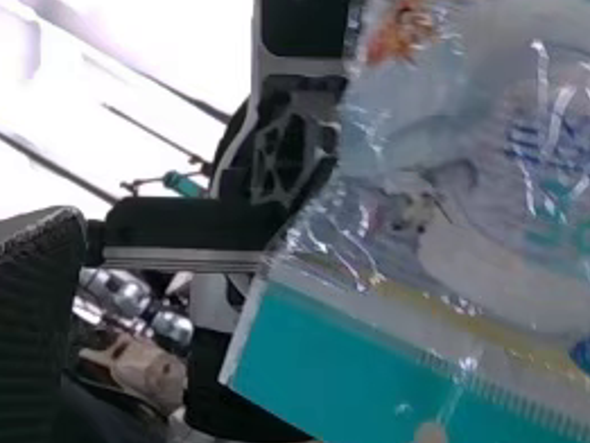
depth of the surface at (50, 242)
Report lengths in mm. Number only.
94
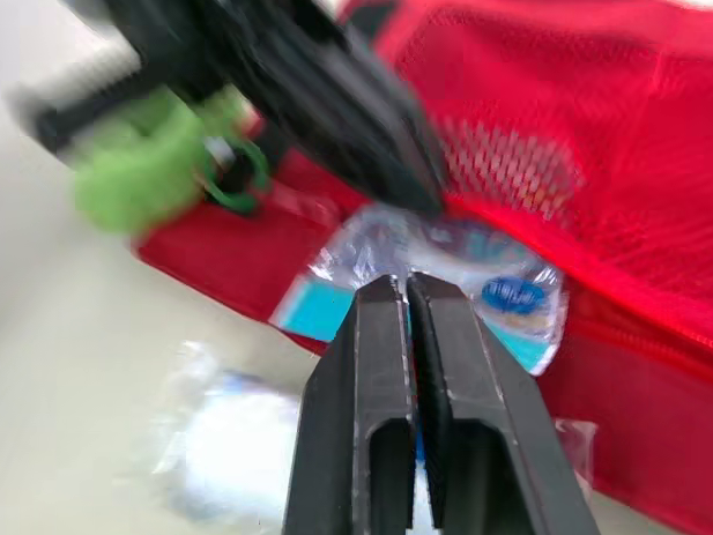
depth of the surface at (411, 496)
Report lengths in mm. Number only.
61
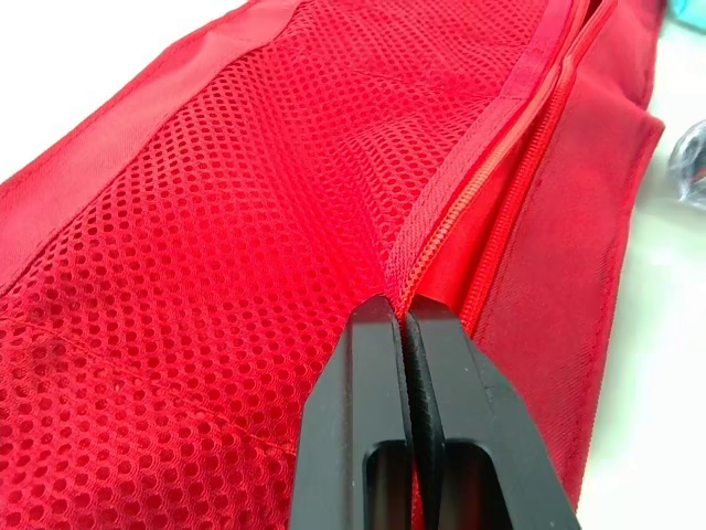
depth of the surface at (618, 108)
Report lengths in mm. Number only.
171
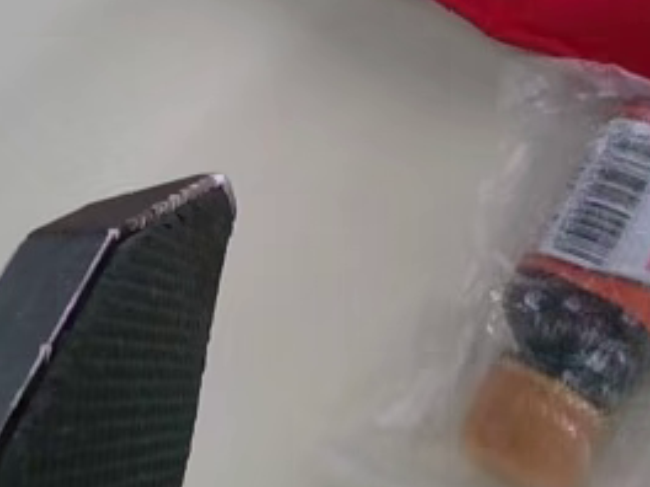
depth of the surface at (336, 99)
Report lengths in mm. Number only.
193
